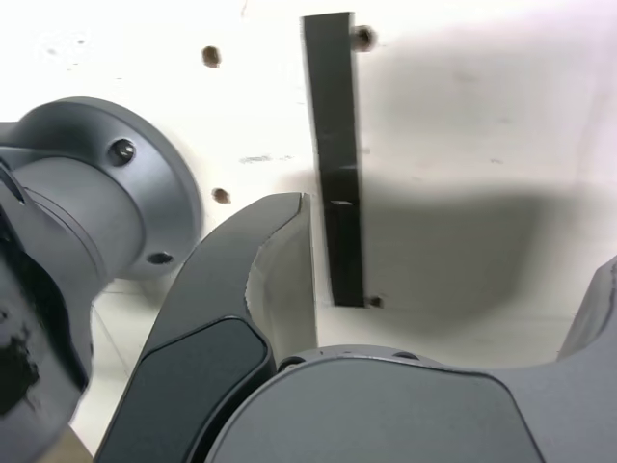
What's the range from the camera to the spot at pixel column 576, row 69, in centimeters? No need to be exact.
approximately 14 cm

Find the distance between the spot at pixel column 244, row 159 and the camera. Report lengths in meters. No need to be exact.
approximately 0.18 m

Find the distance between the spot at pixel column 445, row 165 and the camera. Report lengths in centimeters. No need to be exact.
approximately 17 cm

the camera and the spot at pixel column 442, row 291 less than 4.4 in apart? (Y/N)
N

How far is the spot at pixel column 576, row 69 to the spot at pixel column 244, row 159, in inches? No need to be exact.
approximately 5 in

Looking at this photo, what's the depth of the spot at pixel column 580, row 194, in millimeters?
approximately 161 mm

